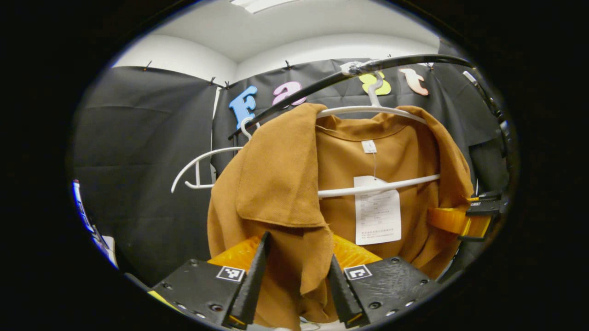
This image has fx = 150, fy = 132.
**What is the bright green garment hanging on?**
The garment is brown; it's on a white hanger.

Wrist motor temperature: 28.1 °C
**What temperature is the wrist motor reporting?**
The wrist motor is reporting 28.1 °C.

**I'd like the distance from the camera to the brown garment at pixel (276, 174). Answer in metres.**
roughly 0.10 m

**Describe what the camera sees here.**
A brown garment with a collar hangs on a white hanger from a dark curved rail, with a white tag hanging inside it. Behind it are black cloth panels with colourful letters along the top, below a white wall and ceiling. Gripper fingers reach up from the bottom of the round view, and another gripper with orange parts is at the right.

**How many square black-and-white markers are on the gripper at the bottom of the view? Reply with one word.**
Two

